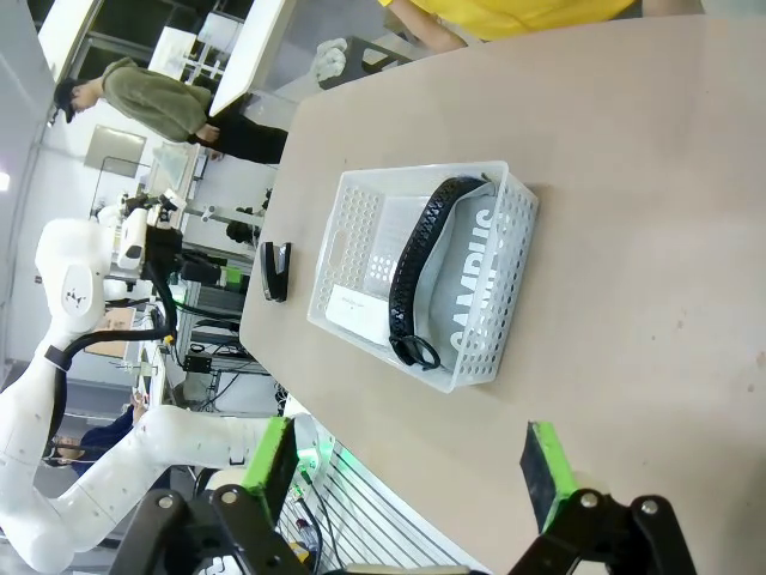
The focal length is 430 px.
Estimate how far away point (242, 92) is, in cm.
147.0
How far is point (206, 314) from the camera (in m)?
2.06
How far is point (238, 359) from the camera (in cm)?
237.9
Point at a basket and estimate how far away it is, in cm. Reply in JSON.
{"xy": [341, 234], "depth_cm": 59.3}
